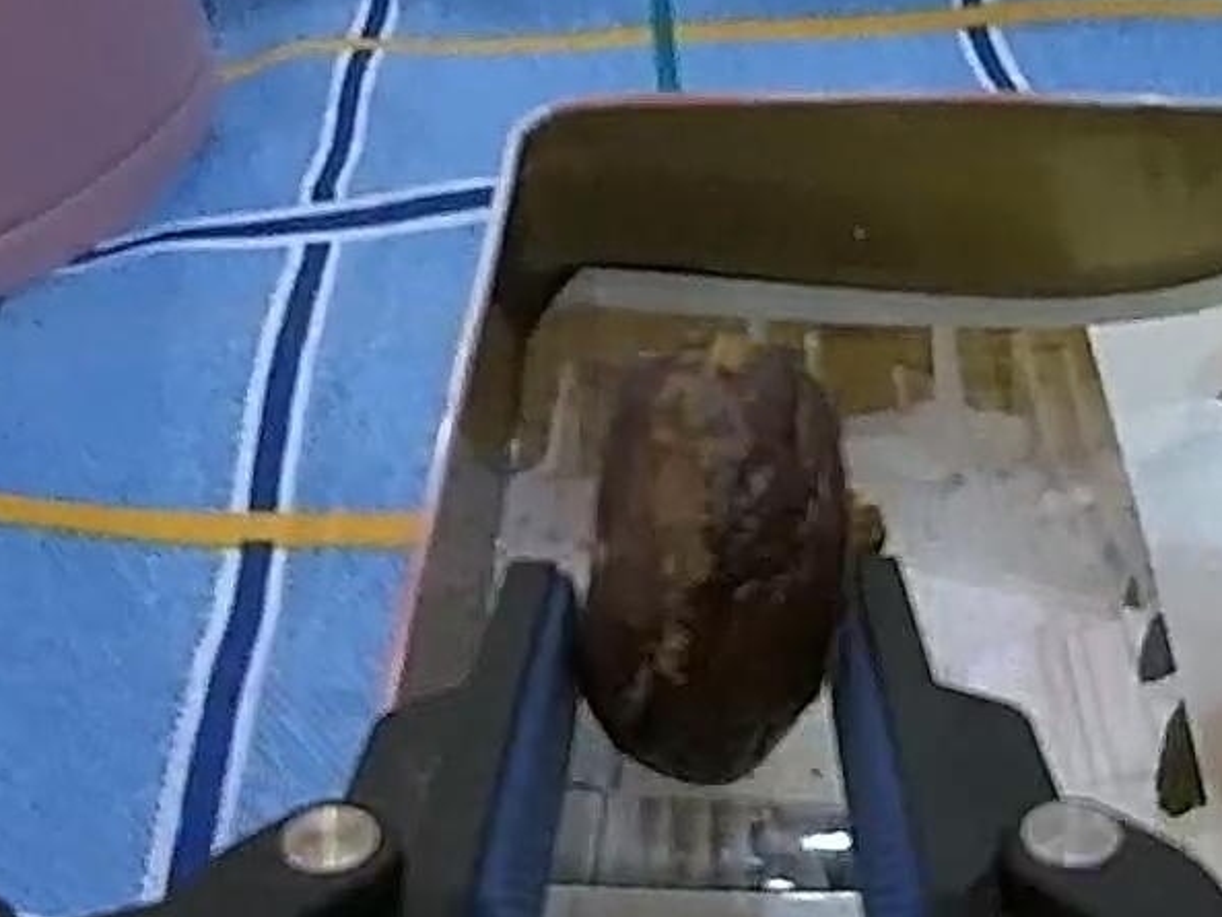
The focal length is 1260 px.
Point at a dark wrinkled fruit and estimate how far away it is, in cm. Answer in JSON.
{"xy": [714, 565], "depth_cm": 9.8}
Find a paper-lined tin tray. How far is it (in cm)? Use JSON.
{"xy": [946, 170], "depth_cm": 20.7}
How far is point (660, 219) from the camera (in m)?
0.22
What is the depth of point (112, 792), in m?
0.15
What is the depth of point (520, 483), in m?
0.20
